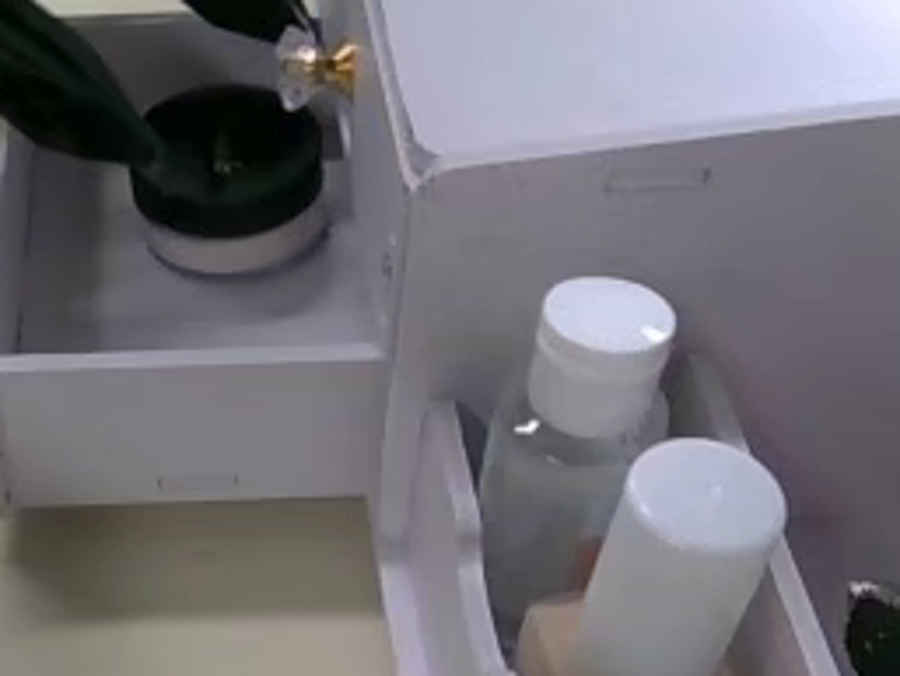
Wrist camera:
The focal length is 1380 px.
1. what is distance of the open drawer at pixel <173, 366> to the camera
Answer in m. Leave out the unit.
0.302
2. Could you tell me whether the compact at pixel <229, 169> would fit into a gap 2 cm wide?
No.
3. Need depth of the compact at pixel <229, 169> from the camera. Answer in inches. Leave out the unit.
14.5
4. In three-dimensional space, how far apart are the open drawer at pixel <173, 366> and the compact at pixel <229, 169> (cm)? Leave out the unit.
8.9
